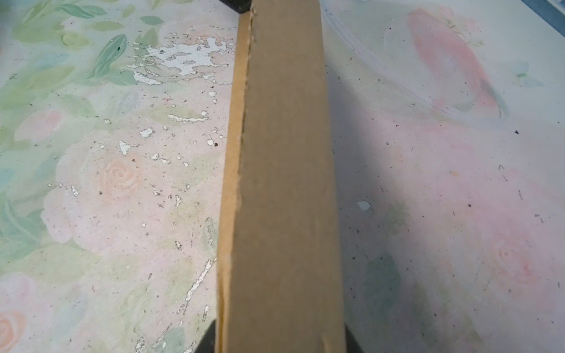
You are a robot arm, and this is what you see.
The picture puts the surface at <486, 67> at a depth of thirty-six centimetres.
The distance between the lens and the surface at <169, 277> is twenty-two centimetres.
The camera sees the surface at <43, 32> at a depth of thirty-one centimetres.
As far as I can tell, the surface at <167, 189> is twenty-five centimetres from the camera.
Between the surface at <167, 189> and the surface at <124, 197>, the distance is four centimetres.
